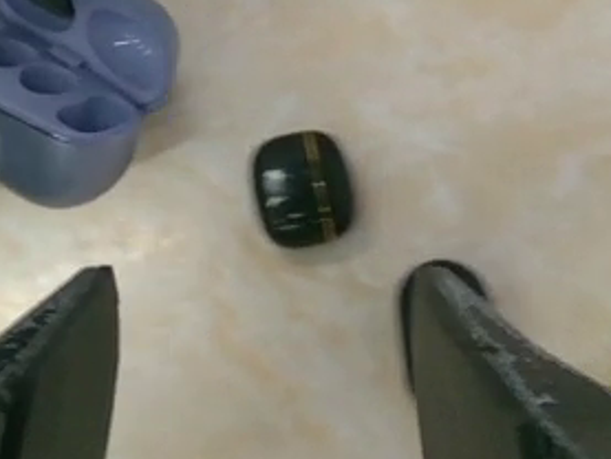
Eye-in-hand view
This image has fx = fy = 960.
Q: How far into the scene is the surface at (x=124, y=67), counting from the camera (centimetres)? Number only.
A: 22.6
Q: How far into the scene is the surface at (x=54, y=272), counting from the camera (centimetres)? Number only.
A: 43.2
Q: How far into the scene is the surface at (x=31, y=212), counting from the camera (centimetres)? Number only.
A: 44.4
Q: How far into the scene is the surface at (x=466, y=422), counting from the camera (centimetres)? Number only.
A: 10.7
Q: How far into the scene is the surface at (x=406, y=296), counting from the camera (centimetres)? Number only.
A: 40.9
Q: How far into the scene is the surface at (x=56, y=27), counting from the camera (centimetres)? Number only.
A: 22.9
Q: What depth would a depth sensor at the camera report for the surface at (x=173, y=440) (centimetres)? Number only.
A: 40.1
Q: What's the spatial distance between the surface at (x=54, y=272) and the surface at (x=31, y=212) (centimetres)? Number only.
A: 3.3
